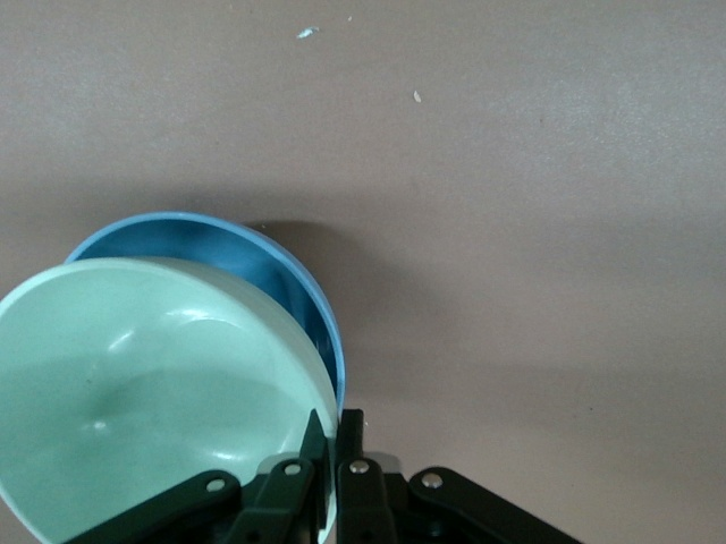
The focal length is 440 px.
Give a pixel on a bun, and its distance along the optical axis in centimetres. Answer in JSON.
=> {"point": null, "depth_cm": null}
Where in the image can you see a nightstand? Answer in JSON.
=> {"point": null}
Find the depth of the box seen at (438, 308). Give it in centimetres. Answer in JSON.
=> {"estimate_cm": null}
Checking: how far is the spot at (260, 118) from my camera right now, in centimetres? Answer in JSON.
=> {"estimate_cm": 21.0}
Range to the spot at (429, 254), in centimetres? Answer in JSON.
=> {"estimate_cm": 21.6}
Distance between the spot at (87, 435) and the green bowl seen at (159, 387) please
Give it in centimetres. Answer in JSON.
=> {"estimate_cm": 3.2}
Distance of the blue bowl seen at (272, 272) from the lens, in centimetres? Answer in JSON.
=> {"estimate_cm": 21.8}
